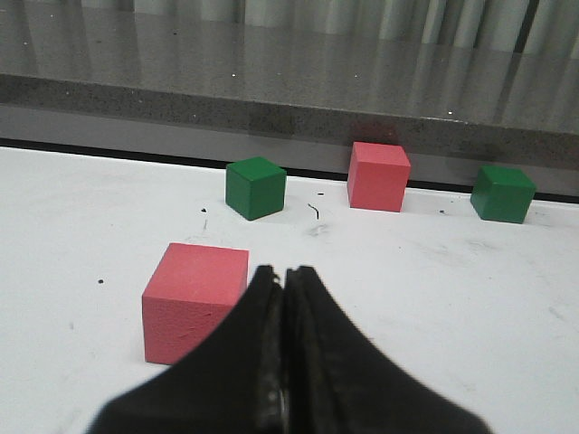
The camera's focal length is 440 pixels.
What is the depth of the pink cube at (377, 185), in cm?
54.2
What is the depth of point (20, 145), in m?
0.595
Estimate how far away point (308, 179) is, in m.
0.581
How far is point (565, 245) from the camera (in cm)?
49.0
